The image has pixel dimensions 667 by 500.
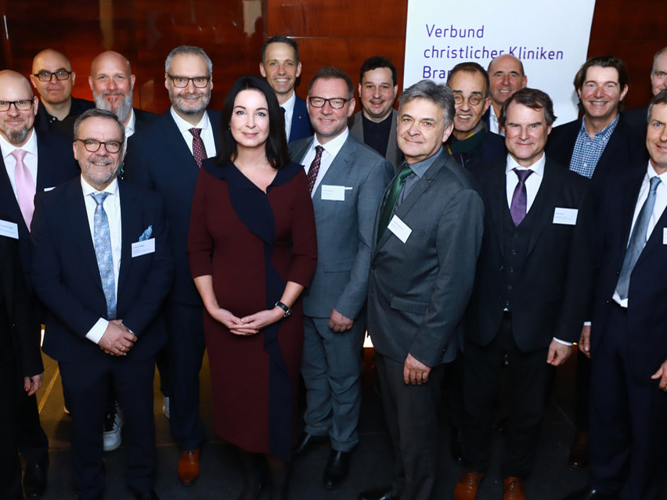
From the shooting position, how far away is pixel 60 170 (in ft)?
10.1

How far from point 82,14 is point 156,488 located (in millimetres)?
3745

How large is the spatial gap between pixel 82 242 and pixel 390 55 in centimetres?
273

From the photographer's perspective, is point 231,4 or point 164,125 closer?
point 164,125

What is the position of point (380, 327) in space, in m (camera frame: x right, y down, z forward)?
(0.21, 0.35, 2.76)

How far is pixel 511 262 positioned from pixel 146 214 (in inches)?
64.9

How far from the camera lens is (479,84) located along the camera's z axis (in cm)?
358

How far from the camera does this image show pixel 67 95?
3910 millimetres

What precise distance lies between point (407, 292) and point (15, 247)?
1.70m

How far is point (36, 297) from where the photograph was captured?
2906mm

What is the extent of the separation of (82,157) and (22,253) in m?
0.52

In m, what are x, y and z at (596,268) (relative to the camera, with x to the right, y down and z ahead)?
(1.21, 0.09, 2.97)

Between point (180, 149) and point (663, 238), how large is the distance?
7.23 feet

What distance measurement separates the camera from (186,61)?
3136 millimetres

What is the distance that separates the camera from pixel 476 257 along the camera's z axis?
255cm

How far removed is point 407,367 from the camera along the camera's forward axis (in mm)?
2667

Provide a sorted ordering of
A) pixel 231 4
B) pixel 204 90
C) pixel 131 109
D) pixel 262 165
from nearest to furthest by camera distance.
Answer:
pixel 262 165
pixel 204 90
pixel 131 109
pixel 231 4

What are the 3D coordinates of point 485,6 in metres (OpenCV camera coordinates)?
(1.03, -1.67, 4.30)

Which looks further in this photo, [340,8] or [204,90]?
[340,8]

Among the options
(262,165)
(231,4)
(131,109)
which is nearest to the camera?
(262,165)

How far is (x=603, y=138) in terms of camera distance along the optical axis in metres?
3.51

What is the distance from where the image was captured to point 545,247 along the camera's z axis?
277cm

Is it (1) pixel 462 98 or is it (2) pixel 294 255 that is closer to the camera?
(2) pixel 294 255
